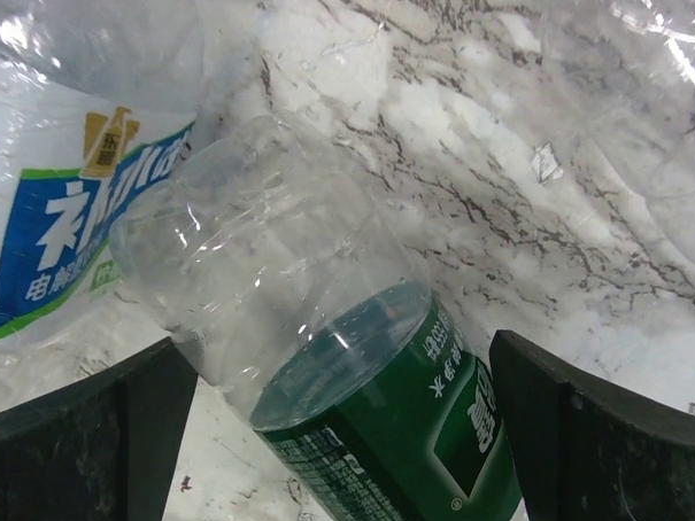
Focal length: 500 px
Printed on a clear overhead transparency and flipped over, which side of the blue label near (68, 207) would the green label near (399, 458) show up on, left or right?

left

Is it untrue that the green label near (399, 458) is not left of the blue label near (68, 207)?

no

